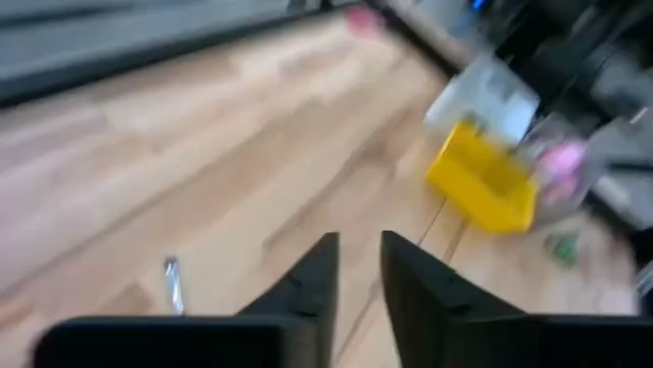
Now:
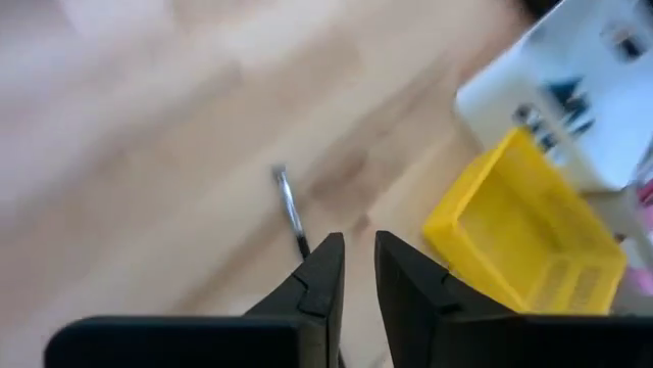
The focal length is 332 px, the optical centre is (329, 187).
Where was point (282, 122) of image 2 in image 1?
[343, 127]
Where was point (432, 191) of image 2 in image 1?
[424, 165]
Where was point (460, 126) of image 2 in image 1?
[430, 136]
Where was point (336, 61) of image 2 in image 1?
[361, 103]
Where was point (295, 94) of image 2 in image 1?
[346, 115]
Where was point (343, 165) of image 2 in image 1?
[377, 148]
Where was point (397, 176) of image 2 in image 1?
[405, 156]
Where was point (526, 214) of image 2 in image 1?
[479, 179]
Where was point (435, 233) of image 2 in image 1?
[433, 179]
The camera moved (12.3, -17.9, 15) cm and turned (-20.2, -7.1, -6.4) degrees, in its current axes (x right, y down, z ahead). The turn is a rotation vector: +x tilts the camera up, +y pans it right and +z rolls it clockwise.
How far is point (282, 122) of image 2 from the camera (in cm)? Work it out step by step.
Match in image 1: (343, 127)
Lens distortion: small
With the camera's turn undone = (343, 127) rotated by (20.2, 7.1, 6.4) degrees = (405, -5)
Disparity in y = -5 - 122 = -127 px
Pixels from centre = -5 - 187 = -192 px
Depth = (focal length · move down - pixels from centre · move ahead) / disparity = (332 · (-17.9) - (-192) · 15) / (-127) = (-5942.8 - (-2880)) / (-127) = -3062.8 / (-127) = 24.1 cm
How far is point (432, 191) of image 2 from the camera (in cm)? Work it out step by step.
Match in image 1: (424, 165)
Lens distortion: small
With the camera's turn undone = (424, 165) rotated by (20.2, 7.1, 6.4) degrees = (491, 51)
Disparity in y = 51 - 191 = -140 px
Pixels from centre = 51 - 187 = -136 px
Depth = (focal length · move down - pixels from centre · move ahead) / disparity = (332 · (-17.9) - (-136) · 15) / (-140) = (-5942.8 - (-2040)) / (-140) = -3902.8 / (-140) = 27.9 cm
